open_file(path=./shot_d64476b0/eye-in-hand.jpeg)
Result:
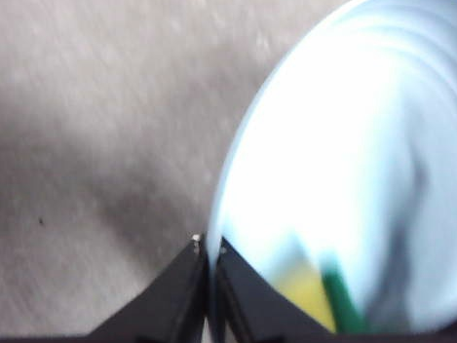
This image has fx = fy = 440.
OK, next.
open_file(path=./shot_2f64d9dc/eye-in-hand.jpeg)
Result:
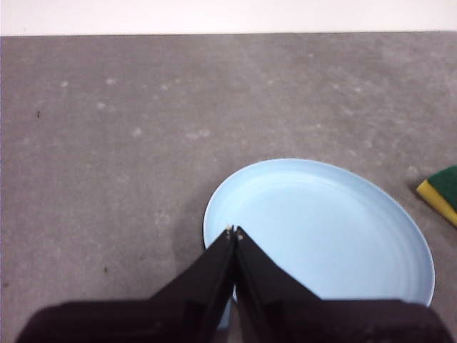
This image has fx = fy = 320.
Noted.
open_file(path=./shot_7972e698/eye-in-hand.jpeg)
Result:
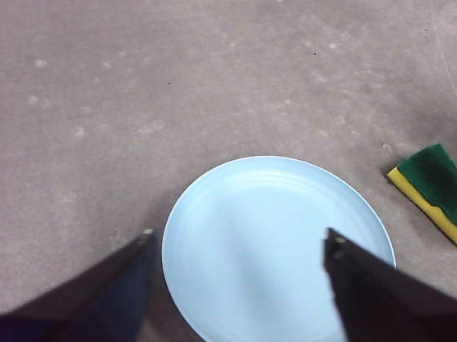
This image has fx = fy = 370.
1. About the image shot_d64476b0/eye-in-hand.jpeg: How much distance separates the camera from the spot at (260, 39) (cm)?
Around 38.7cm.
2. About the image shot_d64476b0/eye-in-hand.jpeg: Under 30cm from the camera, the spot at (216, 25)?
no
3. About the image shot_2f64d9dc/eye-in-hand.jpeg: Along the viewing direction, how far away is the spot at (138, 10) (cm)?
About 62.9cm from the camera.
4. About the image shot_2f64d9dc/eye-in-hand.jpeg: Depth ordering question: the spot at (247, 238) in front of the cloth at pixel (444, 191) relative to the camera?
yes
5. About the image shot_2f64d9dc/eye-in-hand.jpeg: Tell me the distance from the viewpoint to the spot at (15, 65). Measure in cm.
50.9cm, roughly.
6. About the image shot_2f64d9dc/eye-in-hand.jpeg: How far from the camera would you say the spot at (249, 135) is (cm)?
The spot at (249, 135) sits about 43.9cm away.
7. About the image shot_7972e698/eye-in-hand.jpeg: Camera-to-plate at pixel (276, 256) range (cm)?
The camera is 34.0cm from the plate at pixel (276, 256).
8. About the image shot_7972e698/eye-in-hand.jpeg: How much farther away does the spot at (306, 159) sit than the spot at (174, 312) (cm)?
Roughly 11.9cm farther from the camera.
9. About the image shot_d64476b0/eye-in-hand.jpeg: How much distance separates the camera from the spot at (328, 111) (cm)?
It's 16.8cm away.
